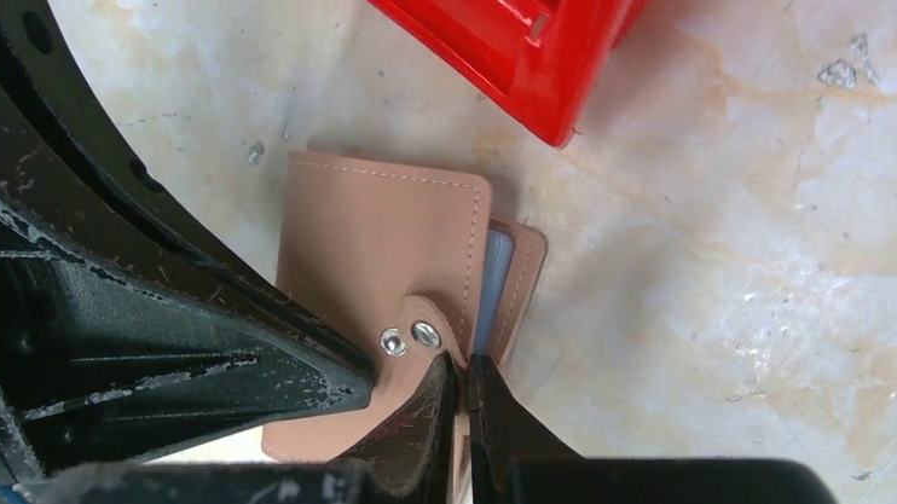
How far is the red plastic bin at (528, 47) from my fingertips (centimeters)? -> 8.5 cm
